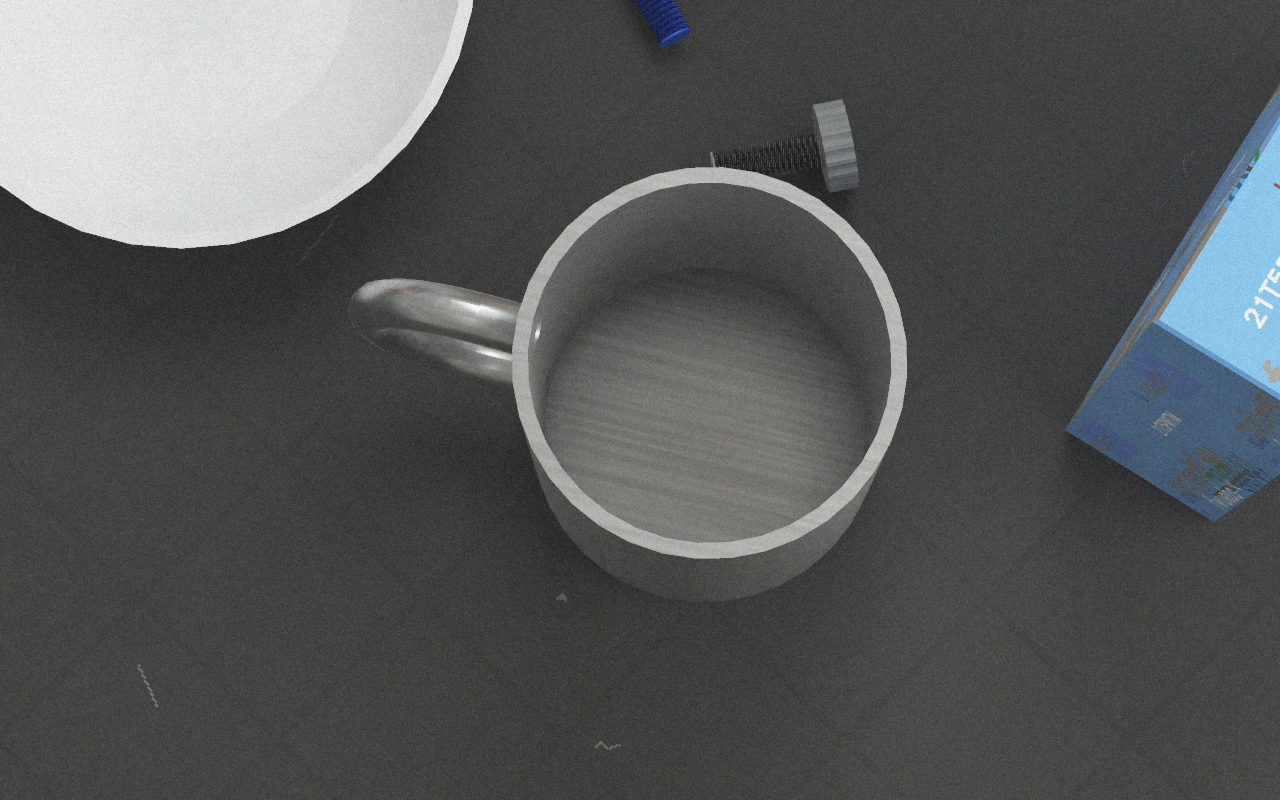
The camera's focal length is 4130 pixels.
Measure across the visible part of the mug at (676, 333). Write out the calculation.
Actual size ~ 7.4 cm
Edge pixels: (538, 476), (811, 196)
Size in pixels = sqrt((811 - 538)**2 + (476 - 196)**2) = 391 px
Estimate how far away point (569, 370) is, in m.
0.883
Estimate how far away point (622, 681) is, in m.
0.879
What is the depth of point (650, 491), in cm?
88.0
